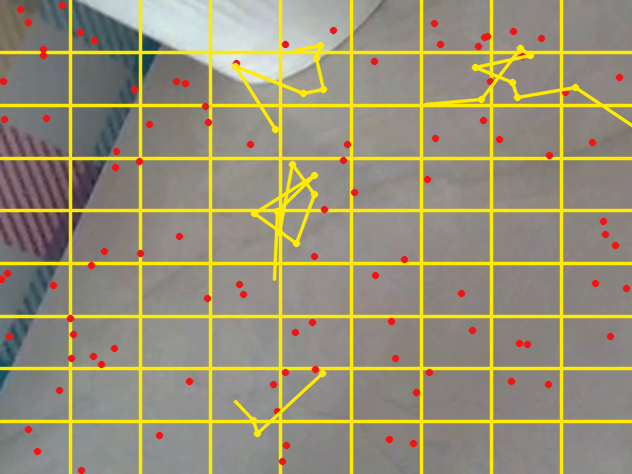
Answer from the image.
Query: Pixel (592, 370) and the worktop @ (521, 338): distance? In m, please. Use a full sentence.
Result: In the real scene, pixel (592, 370) and the worktop @ (521, 338) are separated by 0.036 meters, point to point.
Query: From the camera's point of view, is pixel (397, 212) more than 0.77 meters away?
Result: No.
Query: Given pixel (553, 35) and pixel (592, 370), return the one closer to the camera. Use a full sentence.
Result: Of pixel (553, 35) and pixel (592, 370), the one in front from the camera's view is pixel (592, 370).
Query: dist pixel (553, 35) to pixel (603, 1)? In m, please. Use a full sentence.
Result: A string stretched from pixel (553, 35) to pixel (603, 1) would measure 0.027 meters.
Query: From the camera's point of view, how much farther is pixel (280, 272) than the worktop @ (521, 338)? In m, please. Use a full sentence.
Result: Compared with the worktop @ (521, 338), pixel (280, 272) is farther from the lens by 0.133 meters.
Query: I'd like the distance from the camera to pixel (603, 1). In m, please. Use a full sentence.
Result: Seen from the camera, pixel (603, 1) lies at a depth of 0.357 meters.
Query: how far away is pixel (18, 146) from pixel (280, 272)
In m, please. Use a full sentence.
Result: As the crow flies, pixel (280, 272) to pixel (18, 146) is 0.340 meters.
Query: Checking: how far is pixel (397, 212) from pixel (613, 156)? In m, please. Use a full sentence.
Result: The segment joining pixel (397, 212) and pixel (613, 156) has a length of 0.117 meters.
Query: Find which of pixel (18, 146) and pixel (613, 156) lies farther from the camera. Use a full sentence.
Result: When pixel (18, 146) and pixel (613, 156) are compared by camera distance, the farther is pixel (18, 146).
